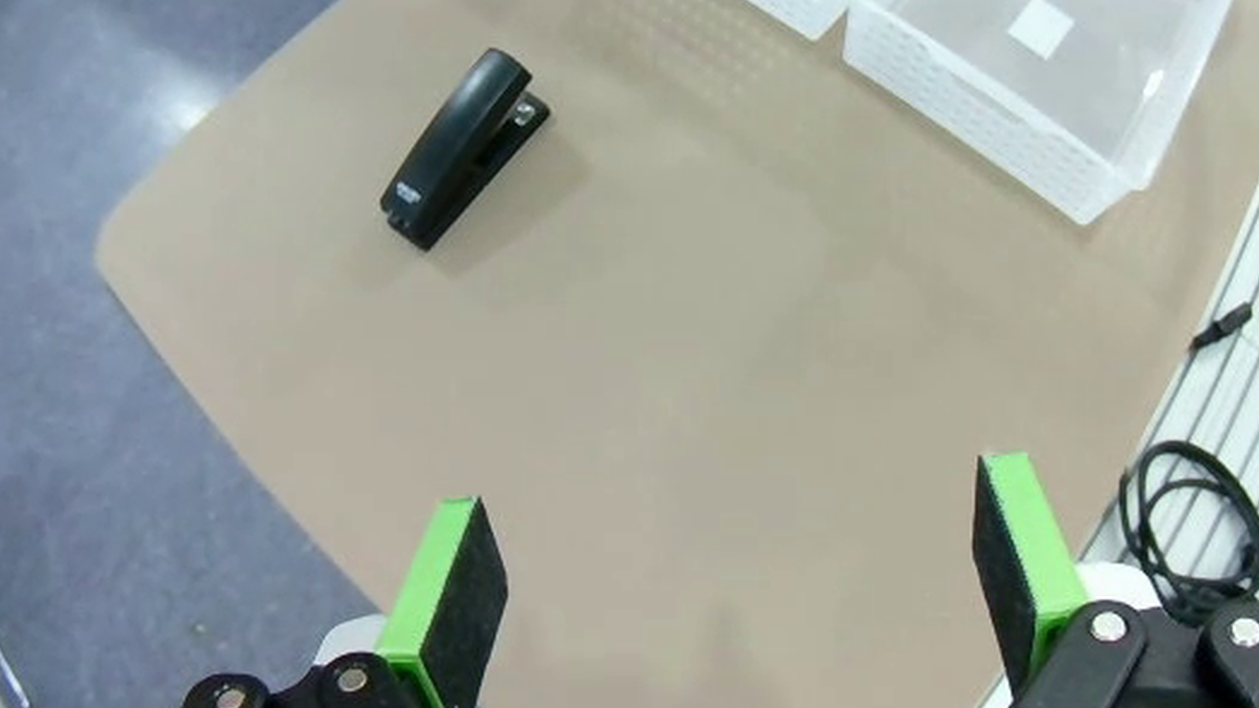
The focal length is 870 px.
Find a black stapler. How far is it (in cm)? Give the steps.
Pixel: (489, 111)
Edge pixels: (393, 228), (526, 72)
Span in the image = √((526 - 393)² + (228 - 72)²) = 205 px
Physical span ≈ 11.7 cm
Distance from the camera = focal length · physical span / span in the image = 870 · 11.7 / 205 = 49.7 cm
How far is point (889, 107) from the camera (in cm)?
54.7
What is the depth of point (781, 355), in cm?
48.1
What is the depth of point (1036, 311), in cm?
48.9
